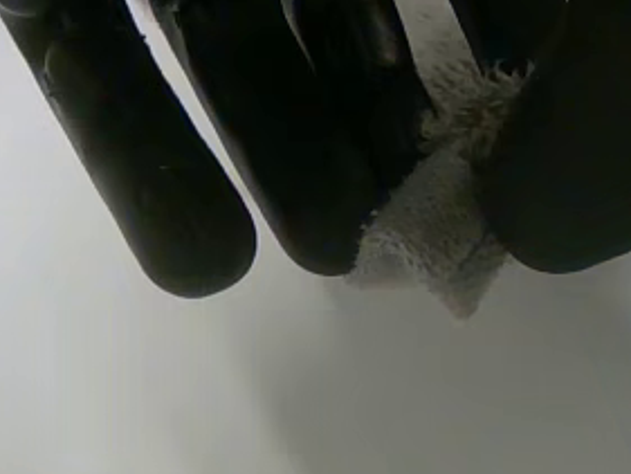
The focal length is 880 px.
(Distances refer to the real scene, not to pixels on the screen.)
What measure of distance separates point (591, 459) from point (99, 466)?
140 mm

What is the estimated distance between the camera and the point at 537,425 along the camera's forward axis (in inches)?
7.54

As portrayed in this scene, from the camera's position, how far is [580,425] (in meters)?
0.187

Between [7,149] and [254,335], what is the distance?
16.4 centimetres

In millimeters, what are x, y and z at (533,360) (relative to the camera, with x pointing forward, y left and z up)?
(199, -50, -29)

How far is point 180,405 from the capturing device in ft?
0.816

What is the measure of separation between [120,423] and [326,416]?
68 millimetres

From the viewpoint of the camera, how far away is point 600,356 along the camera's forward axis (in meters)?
0.191

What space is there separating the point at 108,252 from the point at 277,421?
3.83 inches

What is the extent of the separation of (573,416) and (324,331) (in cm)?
7.2

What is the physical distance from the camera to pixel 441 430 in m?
0.203

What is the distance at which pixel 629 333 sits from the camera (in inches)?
7.48

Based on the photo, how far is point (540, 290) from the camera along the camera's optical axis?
0.677 feet

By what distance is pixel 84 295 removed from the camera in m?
0.292

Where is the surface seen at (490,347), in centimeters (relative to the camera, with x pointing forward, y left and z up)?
(20.6, -4.2, -2.6)

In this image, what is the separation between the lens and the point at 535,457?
0.189 meters

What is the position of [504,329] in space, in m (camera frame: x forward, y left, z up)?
(0.206, -0.045, -0.022)
